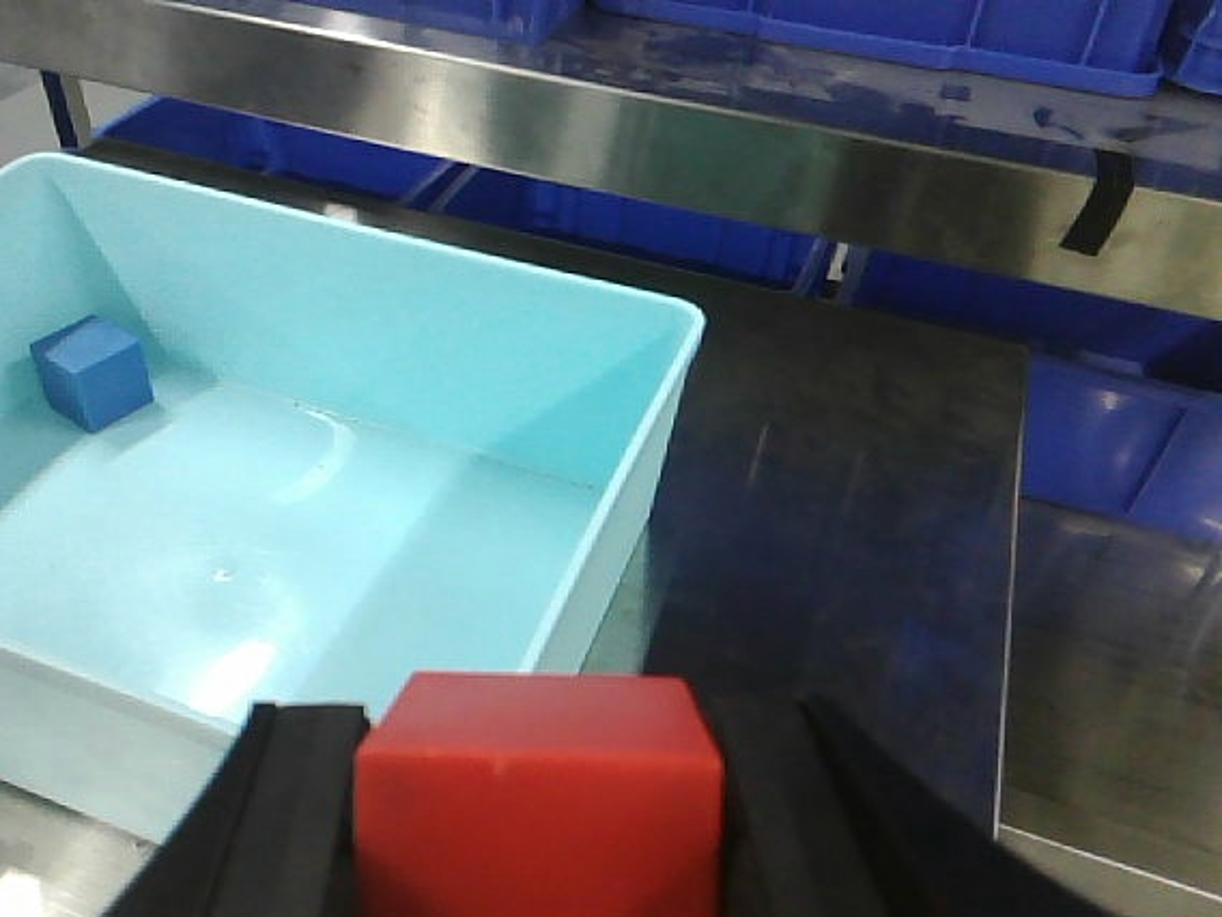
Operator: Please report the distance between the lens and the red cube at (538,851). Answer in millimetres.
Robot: 97 mm, roughly.
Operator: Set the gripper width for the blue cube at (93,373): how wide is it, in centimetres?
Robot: About 5.1 cm, judging by the image.
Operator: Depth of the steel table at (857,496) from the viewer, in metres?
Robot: It's roughly 0.485 m from the lens.
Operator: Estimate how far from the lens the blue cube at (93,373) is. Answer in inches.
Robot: I'd estimate 18.8 in.
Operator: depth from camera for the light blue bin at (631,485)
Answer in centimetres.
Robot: The camera is 35.8 cm from the light blue bin at (631,485).
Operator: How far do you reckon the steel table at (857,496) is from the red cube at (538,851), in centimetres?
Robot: About 41.6 cm apart.
